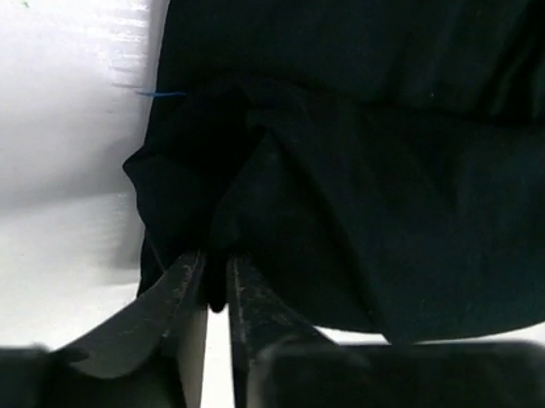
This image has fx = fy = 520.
<question>Say the depth of the spot at pixel 146,11.</question>
<answer>0.142 m</answer>
<question>Say the depth of the spot at pixel 539,198.</question>
<answer>0.243 m</answer>
<question>Say the depth of the spot at pixel 158,290.</question>
<answer>0.106 m</answer>
<question>Say the depth of the spot at pixel 452,129.</question>
<answer>0.216 m</answer>
<question>Say the depth of the spot at pixel 172,360.</question>
<answer>0.075 m</answer>
<question>Say the depth of the spot at pixel 150,33.</question>
<answer>0.145 m</answer>
